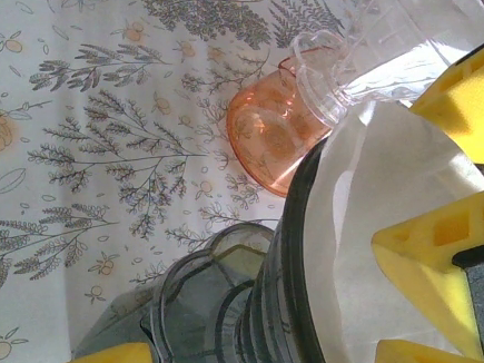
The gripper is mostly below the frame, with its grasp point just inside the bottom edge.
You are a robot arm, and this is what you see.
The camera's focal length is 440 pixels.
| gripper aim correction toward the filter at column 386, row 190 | 40 millimetres right, 14 millimetres up |
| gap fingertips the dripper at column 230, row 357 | 64 millimetres |
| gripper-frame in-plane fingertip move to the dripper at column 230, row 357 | 11 millimetres left, 45 millimetres down |
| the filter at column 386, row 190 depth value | 140 millimetres |
